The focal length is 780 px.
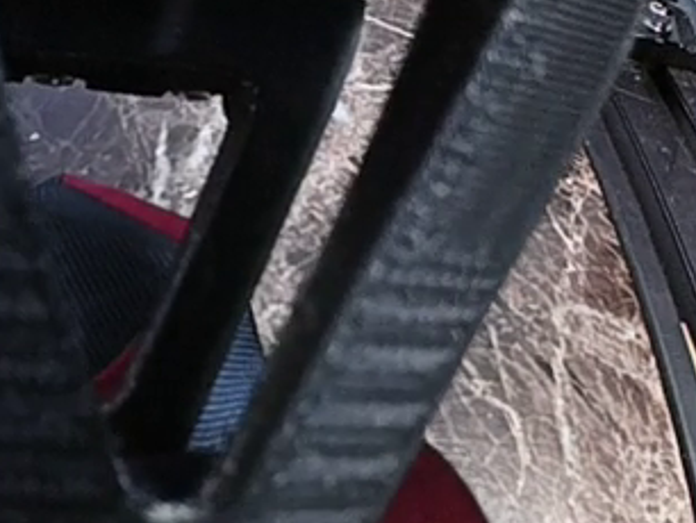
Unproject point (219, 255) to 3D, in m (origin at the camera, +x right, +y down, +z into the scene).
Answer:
(-0.015, -0.001, 0.092)

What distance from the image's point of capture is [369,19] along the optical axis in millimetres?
248

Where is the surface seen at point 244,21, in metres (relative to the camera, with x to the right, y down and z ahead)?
(-0.012, -0.030, 0.095)

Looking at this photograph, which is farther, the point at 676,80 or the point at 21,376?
the point at 676,80

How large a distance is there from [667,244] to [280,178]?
143mm

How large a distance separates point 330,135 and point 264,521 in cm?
16.3

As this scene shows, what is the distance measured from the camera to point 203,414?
93mm

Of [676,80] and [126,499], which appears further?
[676,80]

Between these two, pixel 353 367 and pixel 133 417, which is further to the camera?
pixel 133 417

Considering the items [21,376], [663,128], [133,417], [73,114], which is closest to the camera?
[21,376]

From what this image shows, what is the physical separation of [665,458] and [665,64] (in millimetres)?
167

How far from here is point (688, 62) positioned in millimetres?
267

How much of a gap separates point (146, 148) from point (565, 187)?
0.362 feet

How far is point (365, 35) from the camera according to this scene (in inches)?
9.49

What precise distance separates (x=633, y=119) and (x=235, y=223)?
0.599 ft

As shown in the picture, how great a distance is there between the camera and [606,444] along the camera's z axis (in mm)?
152

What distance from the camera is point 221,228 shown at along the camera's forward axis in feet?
0.302

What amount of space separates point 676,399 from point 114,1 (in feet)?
0.461

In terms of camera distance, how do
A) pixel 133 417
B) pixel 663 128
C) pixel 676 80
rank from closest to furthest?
1. pixel 133 417
2. pixel 663 128
3. pixel 676 80

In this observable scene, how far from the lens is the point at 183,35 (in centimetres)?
9.2

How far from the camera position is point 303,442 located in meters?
0.046

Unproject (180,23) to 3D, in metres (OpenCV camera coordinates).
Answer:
(-0.020, -0.029, 0.092)

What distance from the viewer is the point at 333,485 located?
0.047 meters
